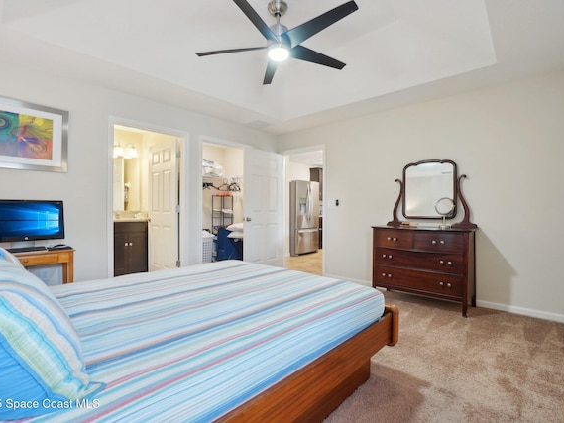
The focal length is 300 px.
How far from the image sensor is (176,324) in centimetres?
123

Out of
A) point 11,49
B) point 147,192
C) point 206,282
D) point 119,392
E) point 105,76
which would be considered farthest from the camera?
point 147,192

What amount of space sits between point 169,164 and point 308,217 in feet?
13.0

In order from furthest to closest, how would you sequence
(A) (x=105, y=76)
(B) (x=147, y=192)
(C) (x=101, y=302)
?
(B) (x=147, y=192), (A) (x=105, y=76), (C) (x=101, y=302)

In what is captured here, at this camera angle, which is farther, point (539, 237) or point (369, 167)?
point (369, 167)

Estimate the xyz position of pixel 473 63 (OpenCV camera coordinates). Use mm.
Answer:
(1836, -1417, 2868)

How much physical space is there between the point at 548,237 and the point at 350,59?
2.83 m

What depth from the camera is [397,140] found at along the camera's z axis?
3.97m

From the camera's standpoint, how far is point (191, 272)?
7.20 feet

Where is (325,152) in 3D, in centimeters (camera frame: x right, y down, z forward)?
(69, -94, 474)

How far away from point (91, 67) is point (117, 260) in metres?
2.80

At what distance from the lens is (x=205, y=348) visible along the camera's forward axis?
1038 mm

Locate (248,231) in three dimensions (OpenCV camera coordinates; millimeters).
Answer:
(-538, 317, 4774)

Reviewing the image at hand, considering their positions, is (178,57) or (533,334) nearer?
(533,334)

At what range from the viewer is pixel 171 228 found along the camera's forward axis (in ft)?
13.7

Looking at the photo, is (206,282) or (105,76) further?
(105,76)

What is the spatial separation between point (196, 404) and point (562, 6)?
3.10 m

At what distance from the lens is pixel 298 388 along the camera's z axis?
115 cm

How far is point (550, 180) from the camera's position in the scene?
2.94m

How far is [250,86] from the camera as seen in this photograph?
155 inches

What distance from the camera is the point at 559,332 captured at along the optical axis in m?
2.62

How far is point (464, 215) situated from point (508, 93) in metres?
1.35

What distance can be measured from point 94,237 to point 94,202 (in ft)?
1.24
